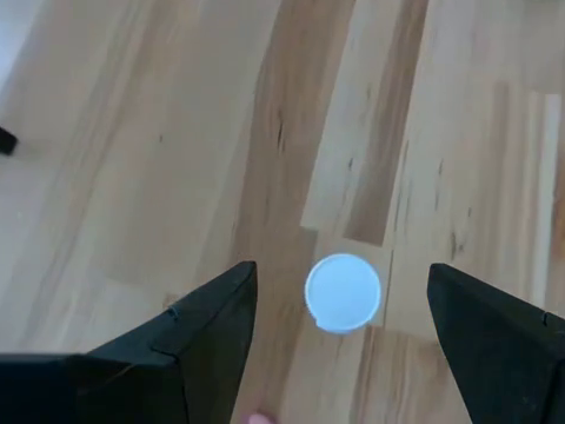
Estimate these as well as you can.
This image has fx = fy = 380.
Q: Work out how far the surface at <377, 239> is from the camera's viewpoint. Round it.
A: 20 cm.
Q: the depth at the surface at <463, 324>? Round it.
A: 8 cm.
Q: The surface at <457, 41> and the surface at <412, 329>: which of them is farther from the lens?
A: The surface at <457, 41>.
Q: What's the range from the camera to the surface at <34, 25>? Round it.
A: 23 cm.
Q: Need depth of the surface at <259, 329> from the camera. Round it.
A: 19 cm.
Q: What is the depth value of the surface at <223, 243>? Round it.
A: 20 cm.
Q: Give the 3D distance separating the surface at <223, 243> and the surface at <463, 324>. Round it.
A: 14 cm.
